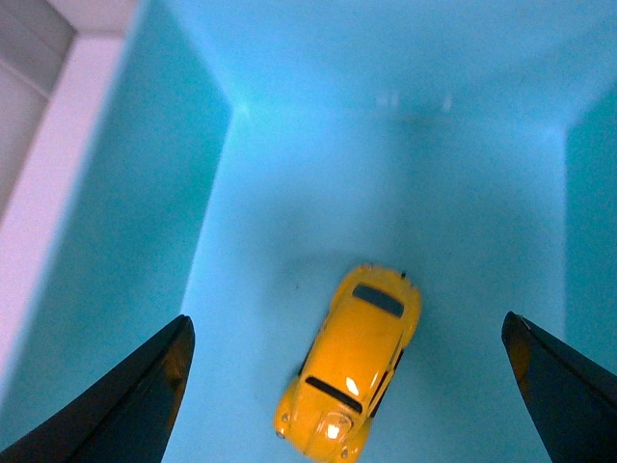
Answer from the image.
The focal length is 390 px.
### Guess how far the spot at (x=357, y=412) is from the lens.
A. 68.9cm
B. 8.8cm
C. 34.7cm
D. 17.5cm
D

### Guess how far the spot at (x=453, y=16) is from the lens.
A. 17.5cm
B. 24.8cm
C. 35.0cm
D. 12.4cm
A

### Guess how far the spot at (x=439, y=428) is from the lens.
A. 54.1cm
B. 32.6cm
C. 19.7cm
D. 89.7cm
C

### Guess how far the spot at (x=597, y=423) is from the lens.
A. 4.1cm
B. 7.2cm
B

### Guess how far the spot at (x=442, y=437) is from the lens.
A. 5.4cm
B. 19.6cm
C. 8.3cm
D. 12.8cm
B

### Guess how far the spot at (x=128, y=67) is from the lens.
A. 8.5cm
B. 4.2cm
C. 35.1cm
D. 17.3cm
D

